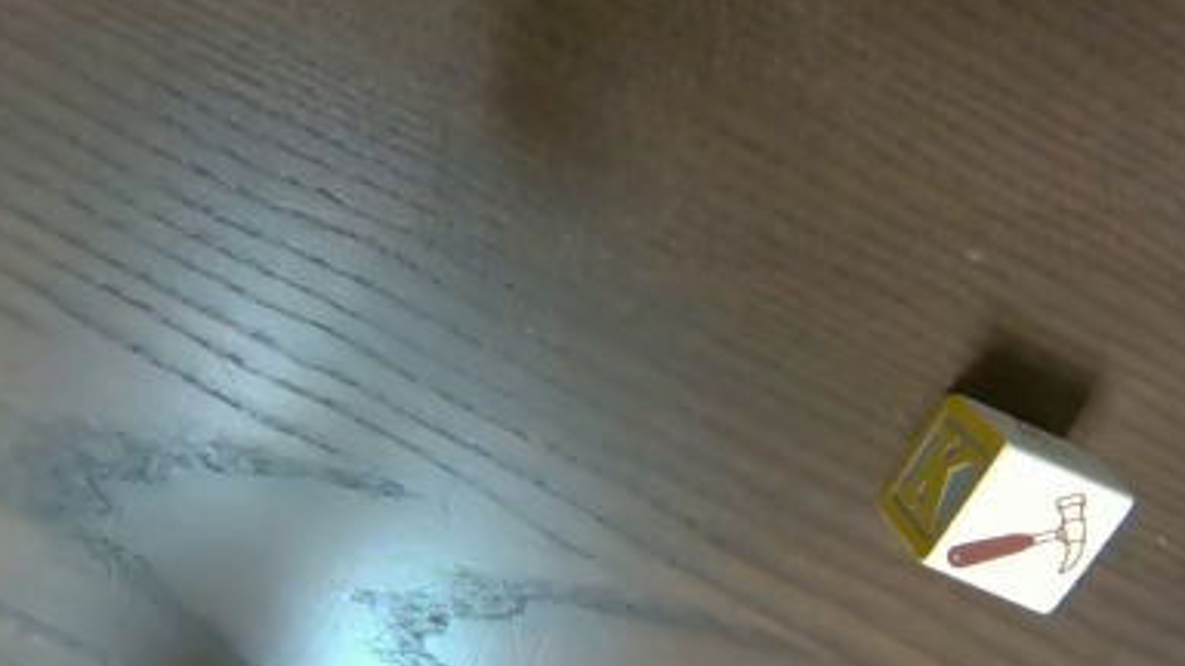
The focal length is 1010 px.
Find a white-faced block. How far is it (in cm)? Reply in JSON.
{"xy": [1004, 504], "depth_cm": 19.6}
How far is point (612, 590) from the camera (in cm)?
24.1
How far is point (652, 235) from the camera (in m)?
0.209
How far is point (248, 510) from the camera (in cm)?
23.7
